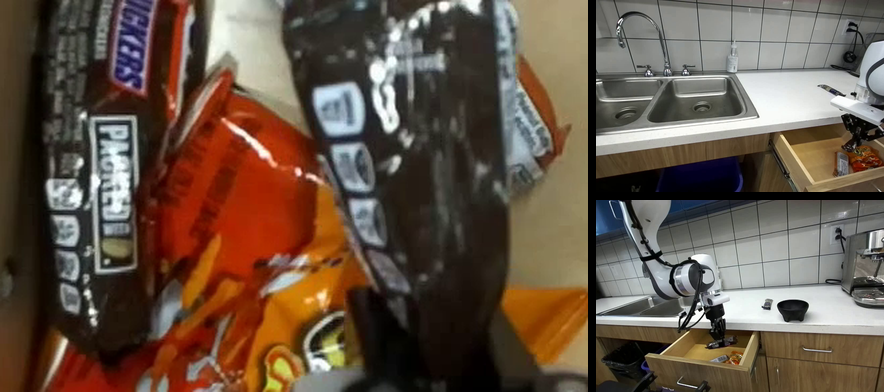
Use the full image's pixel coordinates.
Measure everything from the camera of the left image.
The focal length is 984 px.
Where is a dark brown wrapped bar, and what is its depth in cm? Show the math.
Pixel: (403, 98)
Edge pixels: (316, 142), (507, 137)
Size in the image = √((507 − 316)² + (142 − 137)²) = 191 px
Actual size ≈ 2.4 cm
Distance from the camera = focal length × actual size ÷ size in the image = 984 × 2.4 ÷ 191 = 12.4 cm
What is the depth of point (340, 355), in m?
0.231
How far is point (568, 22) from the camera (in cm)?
23.6
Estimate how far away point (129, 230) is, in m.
0.234
